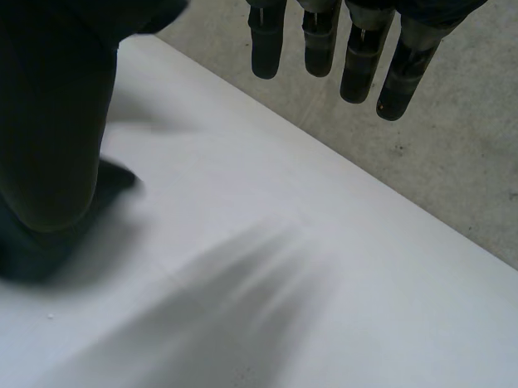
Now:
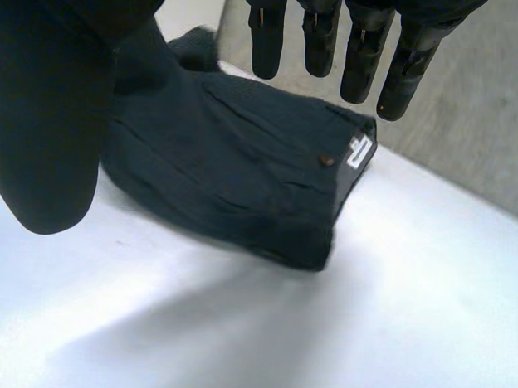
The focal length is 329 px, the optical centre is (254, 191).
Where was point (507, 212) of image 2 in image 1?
[373, 175]
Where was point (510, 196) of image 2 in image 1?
[375, 162]
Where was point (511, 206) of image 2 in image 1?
[376, 170]
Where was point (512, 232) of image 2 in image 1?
[369, 187]
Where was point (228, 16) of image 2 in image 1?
out of view
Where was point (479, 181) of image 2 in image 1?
[355, 150]
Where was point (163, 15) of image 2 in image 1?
out of view
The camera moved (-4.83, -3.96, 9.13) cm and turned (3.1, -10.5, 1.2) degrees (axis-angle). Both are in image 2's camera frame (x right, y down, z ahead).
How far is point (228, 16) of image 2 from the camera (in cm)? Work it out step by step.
In image 1: out of view, so can't triangulate
Depth: about 84.3 cm
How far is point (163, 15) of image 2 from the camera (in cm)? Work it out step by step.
In image 1: out of view, so can't triangulate
Depth: about 76.1 cm
